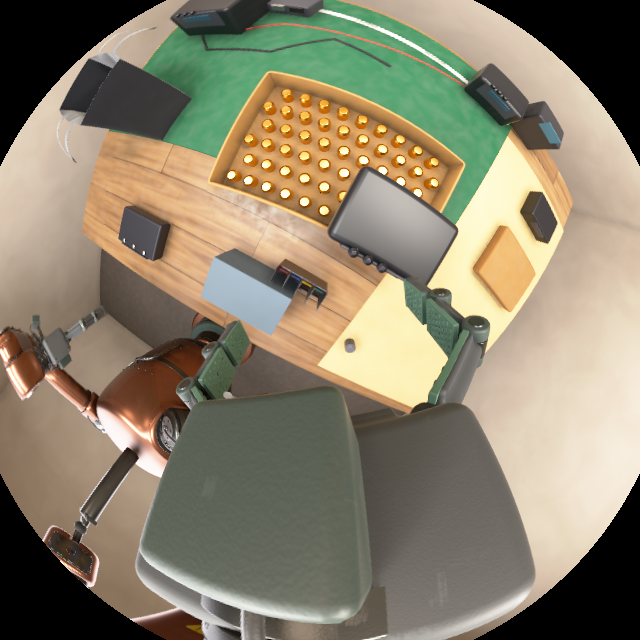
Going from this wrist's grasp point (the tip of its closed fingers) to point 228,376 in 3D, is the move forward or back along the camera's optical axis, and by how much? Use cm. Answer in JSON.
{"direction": "back", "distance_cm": 3.3}

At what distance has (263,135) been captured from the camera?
1.322ft

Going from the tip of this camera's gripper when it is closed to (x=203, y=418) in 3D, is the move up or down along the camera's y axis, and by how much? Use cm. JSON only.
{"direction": "down", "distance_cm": 2.4}

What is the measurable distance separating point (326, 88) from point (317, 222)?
363 millimetres

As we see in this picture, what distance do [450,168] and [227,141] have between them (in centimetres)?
58.1

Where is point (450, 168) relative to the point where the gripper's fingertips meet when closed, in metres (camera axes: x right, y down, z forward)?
(0.356, -0.409, 0.232)

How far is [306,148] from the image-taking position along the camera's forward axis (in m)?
0.42

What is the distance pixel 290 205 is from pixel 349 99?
33.1 cm

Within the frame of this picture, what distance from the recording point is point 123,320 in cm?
158.8

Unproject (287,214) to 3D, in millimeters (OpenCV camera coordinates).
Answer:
(-88, -285, 525)

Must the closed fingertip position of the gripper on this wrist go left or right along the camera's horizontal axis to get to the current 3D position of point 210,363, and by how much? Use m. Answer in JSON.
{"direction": "left", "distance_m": 0.073}

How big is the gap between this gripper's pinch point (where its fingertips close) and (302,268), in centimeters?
44.4

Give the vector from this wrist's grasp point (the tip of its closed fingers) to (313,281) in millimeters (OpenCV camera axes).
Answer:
(-18, -94, 375)

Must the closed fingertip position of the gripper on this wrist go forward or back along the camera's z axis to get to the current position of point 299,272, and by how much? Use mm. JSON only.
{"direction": "forward", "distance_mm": 373}

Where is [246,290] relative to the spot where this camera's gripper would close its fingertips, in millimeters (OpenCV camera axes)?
(-179, -65, 321)

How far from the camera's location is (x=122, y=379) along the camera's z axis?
41.3cm

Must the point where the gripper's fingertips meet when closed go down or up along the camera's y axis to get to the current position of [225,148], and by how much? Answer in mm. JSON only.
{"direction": "up", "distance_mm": 408}

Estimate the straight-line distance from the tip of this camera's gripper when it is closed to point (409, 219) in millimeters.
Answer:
268

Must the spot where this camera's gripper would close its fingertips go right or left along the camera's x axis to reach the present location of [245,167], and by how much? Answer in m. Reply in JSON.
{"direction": "left", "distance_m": 0.201}

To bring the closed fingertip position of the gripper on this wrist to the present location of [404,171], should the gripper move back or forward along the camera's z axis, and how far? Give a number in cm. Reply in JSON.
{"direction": "forward", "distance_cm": 26.6}
